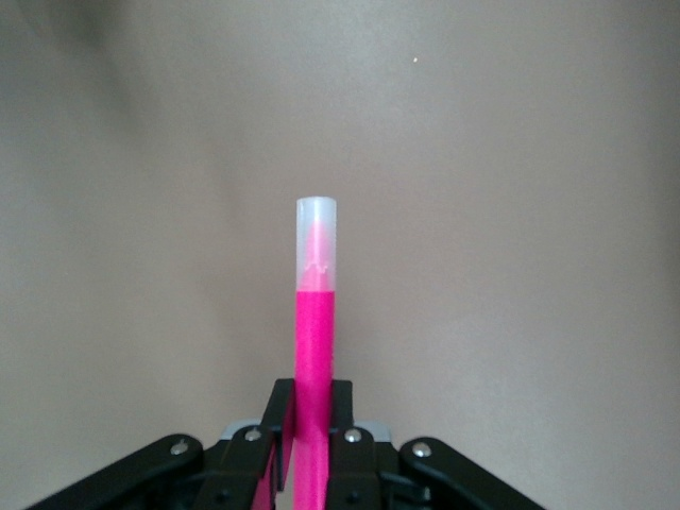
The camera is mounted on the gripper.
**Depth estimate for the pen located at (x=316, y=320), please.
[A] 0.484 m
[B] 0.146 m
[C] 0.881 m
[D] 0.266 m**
[B]

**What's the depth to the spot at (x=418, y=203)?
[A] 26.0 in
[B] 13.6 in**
[B]

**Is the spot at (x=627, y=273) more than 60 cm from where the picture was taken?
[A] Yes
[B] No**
[B]

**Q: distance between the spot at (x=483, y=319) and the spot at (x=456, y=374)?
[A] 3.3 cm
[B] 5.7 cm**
[B]

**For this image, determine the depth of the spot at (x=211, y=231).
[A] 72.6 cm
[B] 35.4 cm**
[B]

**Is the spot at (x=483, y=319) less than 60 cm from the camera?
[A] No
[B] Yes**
[B]

